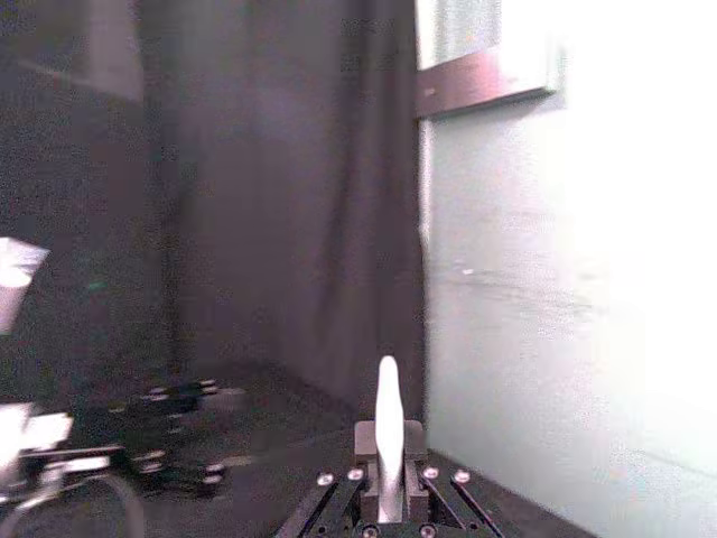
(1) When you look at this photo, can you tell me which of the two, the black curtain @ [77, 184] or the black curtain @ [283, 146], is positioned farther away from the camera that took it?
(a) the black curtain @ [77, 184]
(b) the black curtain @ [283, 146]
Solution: (b)
